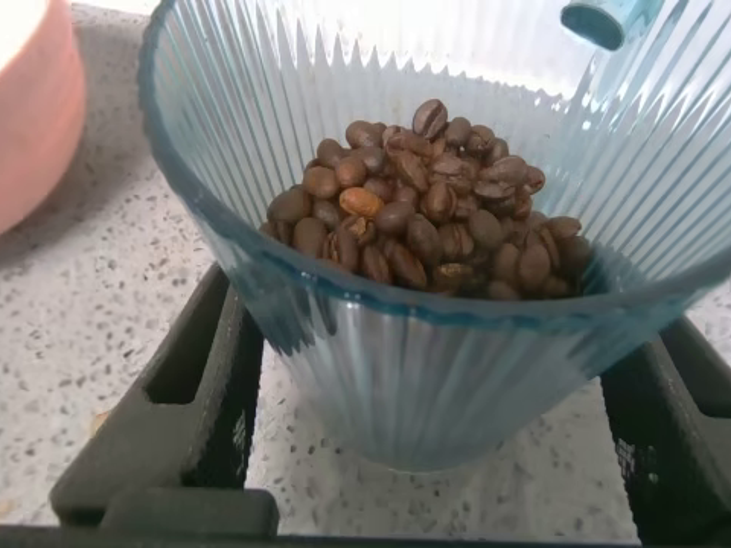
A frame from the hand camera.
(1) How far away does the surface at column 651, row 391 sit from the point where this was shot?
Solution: The camera is 0.085 metres from the surface at column 651, row 391.
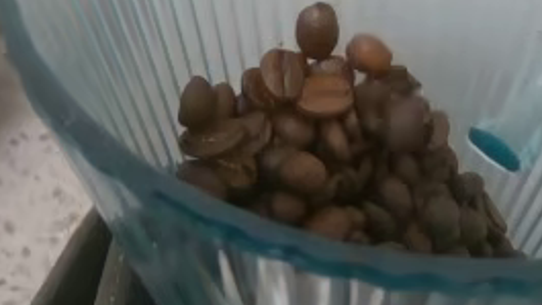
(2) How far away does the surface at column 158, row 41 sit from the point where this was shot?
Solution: The camera is 0.117 metres from the surface at column 158, row 41.
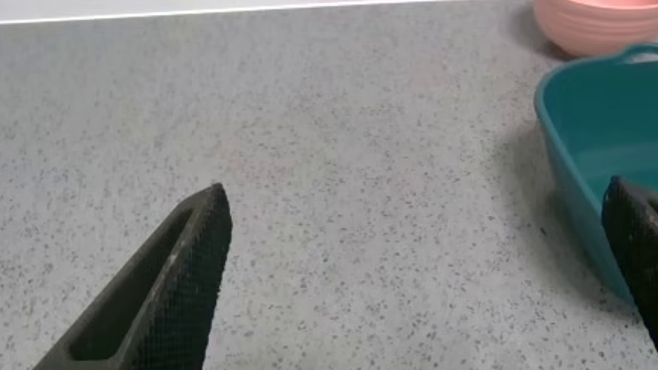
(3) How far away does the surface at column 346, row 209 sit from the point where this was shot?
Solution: The camera is 0.362 metres from the surface at column 346, row 209.
